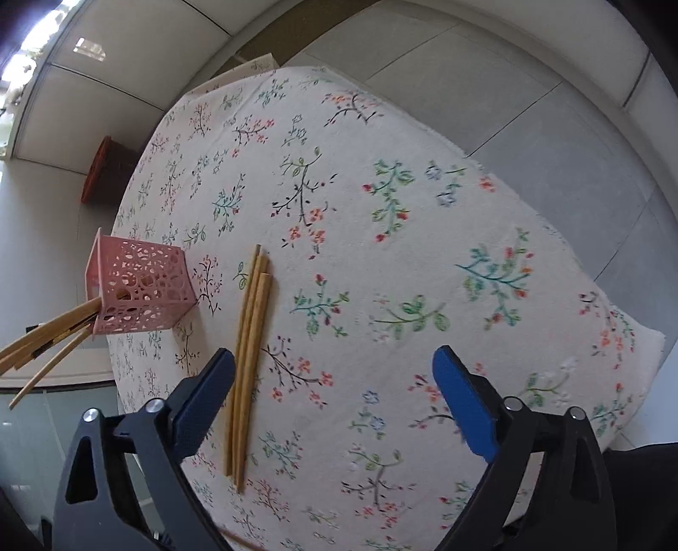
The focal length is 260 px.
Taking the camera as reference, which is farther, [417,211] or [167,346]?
[167,346]

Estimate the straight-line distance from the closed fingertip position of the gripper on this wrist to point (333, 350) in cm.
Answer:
3.3

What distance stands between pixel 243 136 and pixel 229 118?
5.2 cm

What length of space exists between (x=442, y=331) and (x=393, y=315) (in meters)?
0.029

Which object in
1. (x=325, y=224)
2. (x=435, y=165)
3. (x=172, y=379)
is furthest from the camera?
(x=172, y=379)

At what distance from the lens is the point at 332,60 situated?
494 mm

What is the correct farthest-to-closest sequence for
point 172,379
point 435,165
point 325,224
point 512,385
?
point 172,379
point 325,224
point 435,165
point 512,385

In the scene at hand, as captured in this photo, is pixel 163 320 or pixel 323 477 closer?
pixel 323 477

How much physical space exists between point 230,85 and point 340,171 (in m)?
0.218

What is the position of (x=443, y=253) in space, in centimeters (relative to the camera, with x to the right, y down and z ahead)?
(6.0, -1.5, 13.6)

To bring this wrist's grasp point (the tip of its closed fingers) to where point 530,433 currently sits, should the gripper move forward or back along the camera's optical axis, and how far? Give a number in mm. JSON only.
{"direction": "back", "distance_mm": 80}

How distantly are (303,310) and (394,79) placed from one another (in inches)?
20.87

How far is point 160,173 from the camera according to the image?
283 millimetres

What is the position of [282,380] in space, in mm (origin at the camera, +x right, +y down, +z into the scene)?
(-38, 73, 177)

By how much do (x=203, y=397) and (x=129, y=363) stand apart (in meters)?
0.383

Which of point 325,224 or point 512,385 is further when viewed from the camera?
point 325,224

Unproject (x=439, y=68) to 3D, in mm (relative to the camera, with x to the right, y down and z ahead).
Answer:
(221, -445, 379)

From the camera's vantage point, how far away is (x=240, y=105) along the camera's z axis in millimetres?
228

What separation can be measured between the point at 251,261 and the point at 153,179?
0.836 feet

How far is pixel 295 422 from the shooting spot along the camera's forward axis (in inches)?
6.70

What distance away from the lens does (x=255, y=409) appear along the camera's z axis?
0.187 metres

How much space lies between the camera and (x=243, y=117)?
222 millimetres

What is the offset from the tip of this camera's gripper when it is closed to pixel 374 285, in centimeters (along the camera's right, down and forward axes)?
(2.2, -3.3, 2.3)

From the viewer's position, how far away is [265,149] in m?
0.200

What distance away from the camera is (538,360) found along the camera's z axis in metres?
0.106

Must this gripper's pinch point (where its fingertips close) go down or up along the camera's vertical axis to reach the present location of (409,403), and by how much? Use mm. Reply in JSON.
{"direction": "down", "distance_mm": 36}

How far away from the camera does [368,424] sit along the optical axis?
0.147 m
